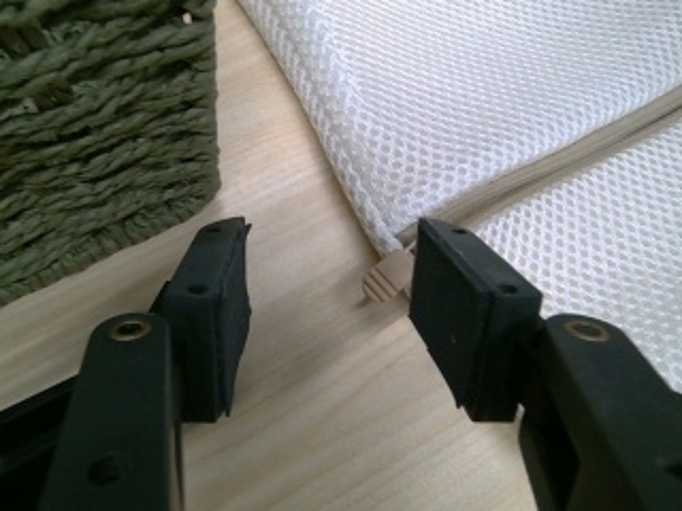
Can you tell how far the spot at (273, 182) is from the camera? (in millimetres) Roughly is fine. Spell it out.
one hundred fifty-one millimetres
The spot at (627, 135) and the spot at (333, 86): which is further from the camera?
the spot at (627, 135)
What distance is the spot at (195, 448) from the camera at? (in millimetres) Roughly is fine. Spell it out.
one hundred eighteen millimetres
